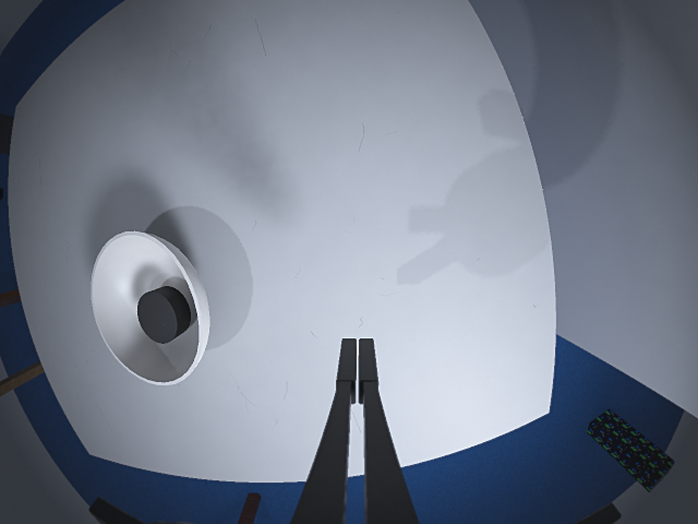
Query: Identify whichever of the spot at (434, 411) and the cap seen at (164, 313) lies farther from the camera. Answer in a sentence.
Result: That's the spot at (434, 411).
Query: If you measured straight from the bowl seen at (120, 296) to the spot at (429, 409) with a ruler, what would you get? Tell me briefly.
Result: Around 31.4 cm.
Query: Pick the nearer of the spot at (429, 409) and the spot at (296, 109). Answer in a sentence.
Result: The spot at (296, 109) is nearer.
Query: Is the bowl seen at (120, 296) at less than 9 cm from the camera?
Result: nope
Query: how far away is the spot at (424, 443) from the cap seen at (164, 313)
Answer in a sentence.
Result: I'd say 27.8 cm.
